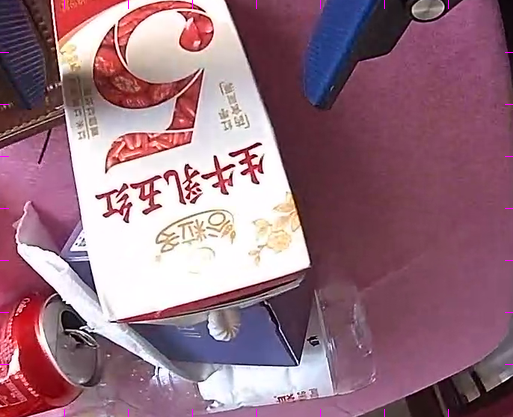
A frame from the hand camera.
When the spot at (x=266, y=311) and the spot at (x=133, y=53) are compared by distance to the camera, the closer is the spot at (x=133, y=53).
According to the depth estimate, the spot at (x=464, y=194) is 0.237 m from the camera.
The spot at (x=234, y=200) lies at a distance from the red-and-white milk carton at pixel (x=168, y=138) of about 0.023 m.
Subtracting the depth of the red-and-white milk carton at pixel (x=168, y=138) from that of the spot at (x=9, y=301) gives 0.118 m.
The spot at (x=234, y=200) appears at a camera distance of 0.108 m.
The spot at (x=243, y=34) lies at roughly 0.167 m from the camera.
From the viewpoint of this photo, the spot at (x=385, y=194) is 0.227 m away.
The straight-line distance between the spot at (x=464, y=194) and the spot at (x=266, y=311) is 0.146 m.
